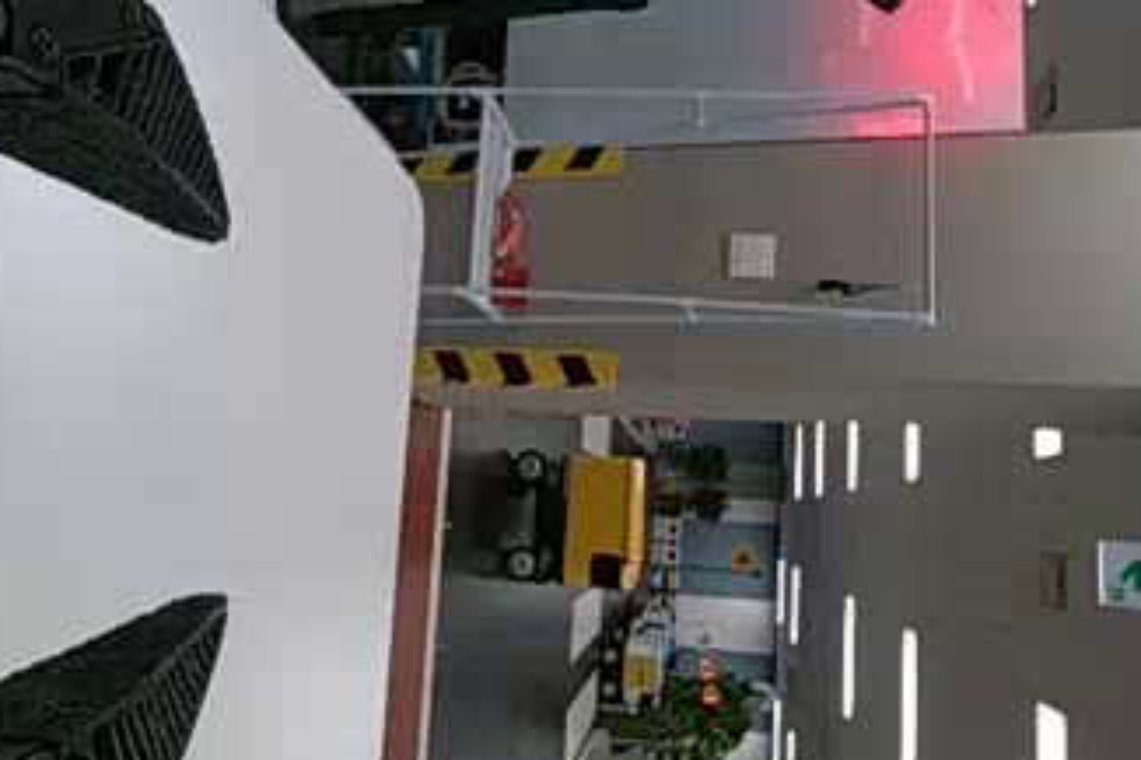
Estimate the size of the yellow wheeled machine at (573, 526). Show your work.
Physical span ≈ 71.2 cm
Edge pixels: (570, 586), (578, 457)
Span in pixels = √((578 - 570)² + (586 - 457)²) = 129 px
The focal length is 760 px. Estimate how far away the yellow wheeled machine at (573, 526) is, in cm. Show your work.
Distance = focal length · physical span / span in pixels = 760 · 71.2 / 129 = 419.5 cm
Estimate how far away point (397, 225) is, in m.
0.613
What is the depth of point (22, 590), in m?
0.284
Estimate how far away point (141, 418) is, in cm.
34.1
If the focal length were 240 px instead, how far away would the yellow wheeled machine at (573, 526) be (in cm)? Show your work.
Distance = focal length · physical span / span in pixels = 240 · 71.2 / 129 = 132.5 cm
